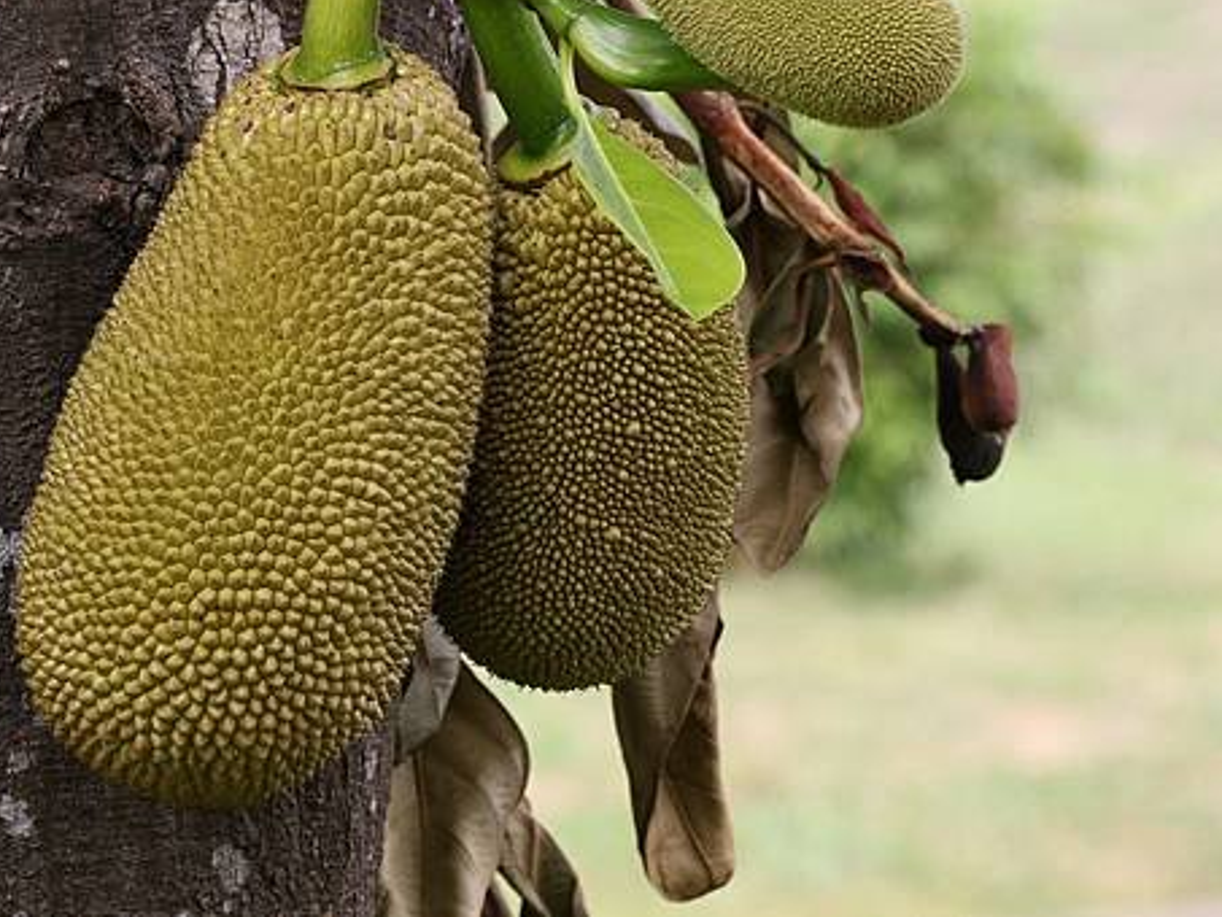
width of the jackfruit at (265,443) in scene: 0.15 m
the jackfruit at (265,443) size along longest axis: 0.30 m
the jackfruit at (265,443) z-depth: 1.47 m
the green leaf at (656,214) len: 0.12 m
